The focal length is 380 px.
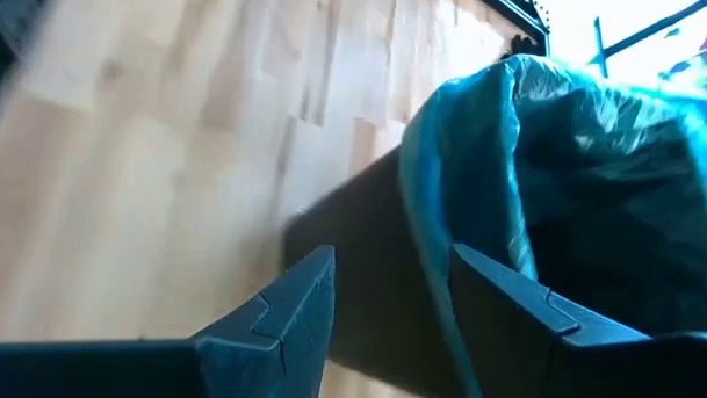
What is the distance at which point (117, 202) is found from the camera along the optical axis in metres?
0.325

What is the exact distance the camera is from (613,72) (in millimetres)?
3068

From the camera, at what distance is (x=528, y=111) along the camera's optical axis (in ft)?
0.644

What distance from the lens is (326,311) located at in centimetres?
9.0

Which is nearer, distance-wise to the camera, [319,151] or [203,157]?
[203,157]

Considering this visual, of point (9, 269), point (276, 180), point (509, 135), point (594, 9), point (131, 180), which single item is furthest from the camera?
point (594, 9)

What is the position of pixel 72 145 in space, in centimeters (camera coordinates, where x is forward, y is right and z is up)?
(31.7, -23.7, 4.5)

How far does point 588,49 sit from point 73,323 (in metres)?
3.641

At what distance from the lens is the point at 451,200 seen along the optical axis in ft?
0.519

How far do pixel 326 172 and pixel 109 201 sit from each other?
0.216m

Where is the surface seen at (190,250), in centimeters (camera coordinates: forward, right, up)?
(34.6, -14.9, -4.7)

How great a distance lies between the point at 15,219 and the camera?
287 mm

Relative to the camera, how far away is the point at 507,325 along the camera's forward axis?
0.071m

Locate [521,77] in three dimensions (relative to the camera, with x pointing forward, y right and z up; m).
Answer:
(0.166, 0.076, 0.055)

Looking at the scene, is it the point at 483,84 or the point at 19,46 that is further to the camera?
the point at 19,46

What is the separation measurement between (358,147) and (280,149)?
0.339 feet

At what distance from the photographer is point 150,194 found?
339 millimetres

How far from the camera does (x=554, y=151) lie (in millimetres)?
251

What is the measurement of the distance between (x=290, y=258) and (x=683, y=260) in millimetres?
319

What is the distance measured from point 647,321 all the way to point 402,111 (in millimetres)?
365

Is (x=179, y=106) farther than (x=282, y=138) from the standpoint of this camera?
No

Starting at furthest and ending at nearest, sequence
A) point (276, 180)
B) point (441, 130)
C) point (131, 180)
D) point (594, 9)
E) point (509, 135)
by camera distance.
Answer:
1. point (594, 9)
2. point (276, 180)
3. point (131, 180)
4. point (441, 130)
5. point (509, 135)
